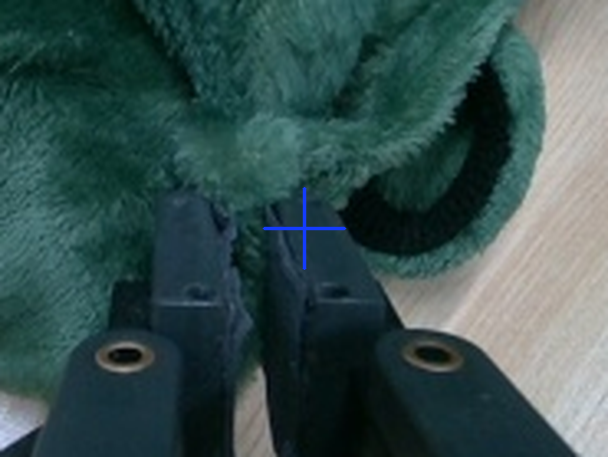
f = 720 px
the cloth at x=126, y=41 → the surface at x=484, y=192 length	8 centimeters
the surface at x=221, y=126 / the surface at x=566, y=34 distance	12 centimeters
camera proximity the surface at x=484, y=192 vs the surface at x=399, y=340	the surface at x=399, y=340
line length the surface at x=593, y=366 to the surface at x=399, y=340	10 centimeters
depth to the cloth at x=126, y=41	9 centimeters
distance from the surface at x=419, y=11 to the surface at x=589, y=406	8 centimeters
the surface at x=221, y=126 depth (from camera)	10 centimeters
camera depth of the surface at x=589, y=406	15 centimeters
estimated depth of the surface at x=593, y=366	16 centimeters
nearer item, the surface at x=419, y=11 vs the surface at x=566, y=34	the surface at x=419, y=11
